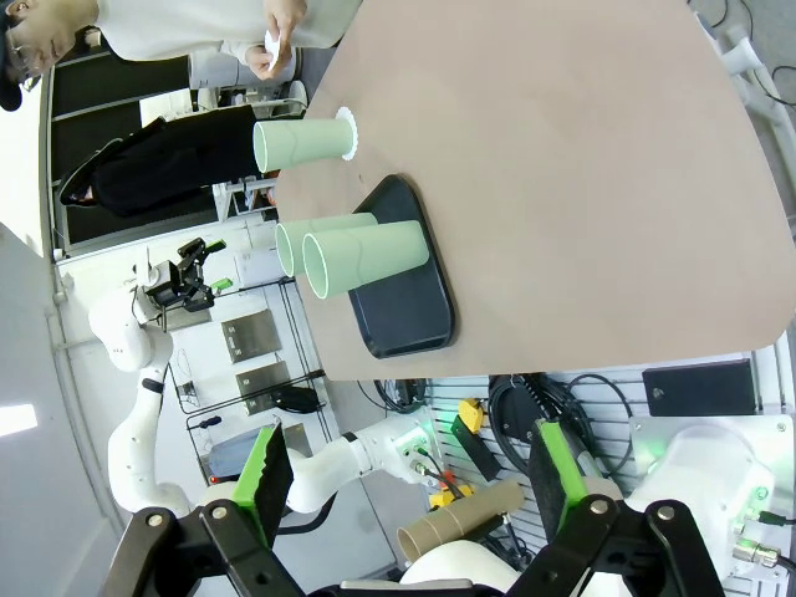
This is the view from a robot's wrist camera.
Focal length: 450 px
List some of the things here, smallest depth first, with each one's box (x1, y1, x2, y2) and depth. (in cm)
light green cup: [302, 221, 429, 298], 54.5 cm
light green cup: [276, 213, 378, 276], 65.5 cm
light green cup: [252, 118, 354, 173], 66.2 cm
black plastic tray: [348, 175, 455, 358], 70.8 cm
brown cardboard tube: [398, 480, 525, 562], 73.4 cm
yellow plastic part: [459, 398, 484, 434], 88.5 cm
yellow plastic part: [429, 485, 473, 507], 97.9 cm

